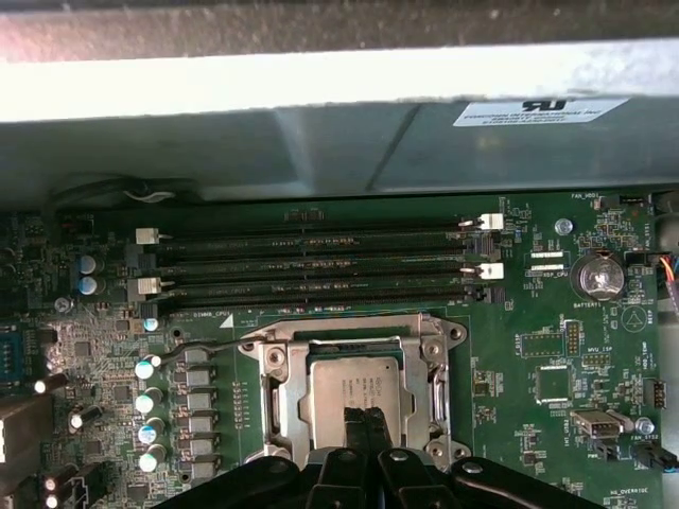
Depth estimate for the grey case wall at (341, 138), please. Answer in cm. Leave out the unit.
9.7
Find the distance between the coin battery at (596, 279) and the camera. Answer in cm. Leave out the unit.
18.6
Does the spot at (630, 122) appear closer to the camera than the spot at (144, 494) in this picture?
Yes.
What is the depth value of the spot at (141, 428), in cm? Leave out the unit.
18.0
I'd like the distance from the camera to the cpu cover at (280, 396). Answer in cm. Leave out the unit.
18.2
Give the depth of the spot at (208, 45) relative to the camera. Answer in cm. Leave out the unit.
4.0
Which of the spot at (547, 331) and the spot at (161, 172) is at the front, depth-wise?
spot at (161, 172)
